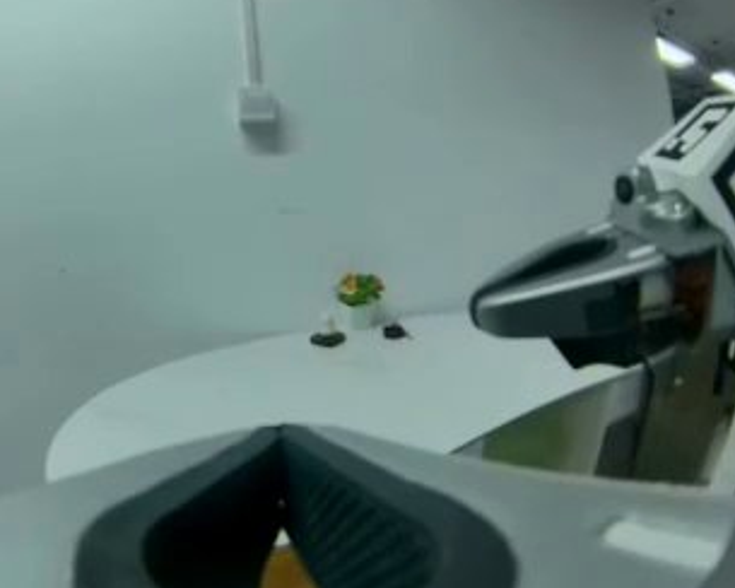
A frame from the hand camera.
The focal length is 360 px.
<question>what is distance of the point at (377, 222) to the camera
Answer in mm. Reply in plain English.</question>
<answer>From where the picture was taken, the point at (377, 222) is about 932 mm away.</answer>
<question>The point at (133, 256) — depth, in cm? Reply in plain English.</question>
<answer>The point at (133, 256) has a depth from the camera of 71.3 cm.</answer>
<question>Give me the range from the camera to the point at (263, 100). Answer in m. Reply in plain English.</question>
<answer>The point at (263, 100) sits 0.733 m from the camera.</answer>
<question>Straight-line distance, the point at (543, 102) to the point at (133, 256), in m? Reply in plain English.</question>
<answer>The Euclidean distance from the point at (543, 102) to the point at (133, 256) measures 1.290 m.</answer>
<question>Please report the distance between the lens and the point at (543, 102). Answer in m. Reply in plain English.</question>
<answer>In camera coordinates, the point at (543, 102) has a depth of 1.085 m.</answer>
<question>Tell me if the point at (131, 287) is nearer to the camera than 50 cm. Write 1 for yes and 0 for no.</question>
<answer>0</answer>
